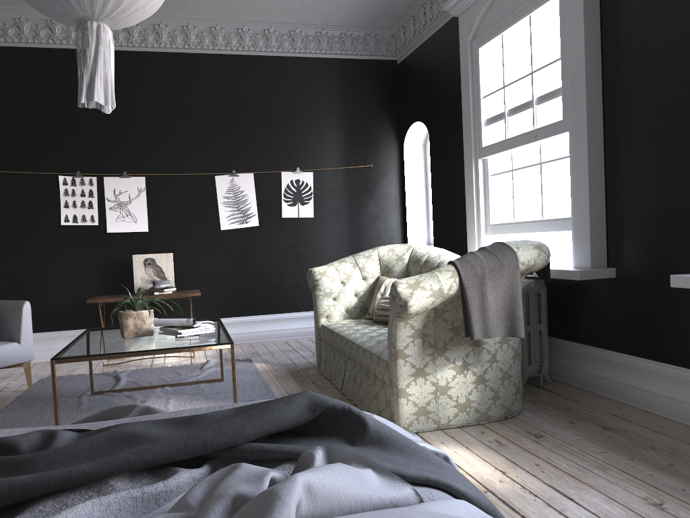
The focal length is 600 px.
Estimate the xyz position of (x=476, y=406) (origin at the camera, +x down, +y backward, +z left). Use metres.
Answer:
(0.84, -3.71, -0.81)

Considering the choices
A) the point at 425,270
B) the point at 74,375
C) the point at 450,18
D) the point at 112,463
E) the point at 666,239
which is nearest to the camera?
the point at 112,463

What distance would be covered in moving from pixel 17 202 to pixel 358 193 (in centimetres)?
398

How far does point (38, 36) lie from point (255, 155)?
2684 millimetres

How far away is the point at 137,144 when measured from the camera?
700 cm

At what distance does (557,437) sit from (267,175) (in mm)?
5019

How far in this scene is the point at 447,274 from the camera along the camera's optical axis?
342 centimetres

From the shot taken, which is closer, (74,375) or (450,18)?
(74,375)

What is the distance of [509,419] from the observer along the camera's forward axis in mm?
3798

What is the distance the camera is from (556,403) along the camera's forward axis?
4109 mm

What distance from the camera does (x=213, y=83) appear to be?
7.20 meters

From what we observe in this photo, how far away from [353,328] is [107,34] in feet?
9.87

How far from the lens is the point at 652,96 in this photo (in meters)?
3.70

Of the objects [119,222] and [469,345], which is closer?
[469,345]

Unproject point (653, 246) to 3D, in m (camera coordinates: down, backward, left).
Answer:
(-0.15, -3.76, -1.94)

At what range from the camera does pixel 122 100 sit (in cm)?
694

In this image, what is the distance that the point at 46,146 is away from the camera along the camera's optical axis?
6.75 m

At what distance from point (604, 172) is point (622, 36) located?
34.8 inches

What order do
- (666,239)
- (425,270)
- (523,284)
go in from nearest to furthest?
1. (666,239)
2. (523,284)
3. (425,270)

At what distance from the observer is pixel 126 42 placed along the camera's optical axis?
6897mm

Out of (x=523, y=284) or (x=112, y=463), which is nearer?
(x=112, y=463)

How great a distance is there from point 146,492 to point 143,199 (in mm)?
6329

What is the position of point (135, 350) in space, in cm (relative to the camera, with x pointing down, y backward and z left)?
(50, -374, 131)
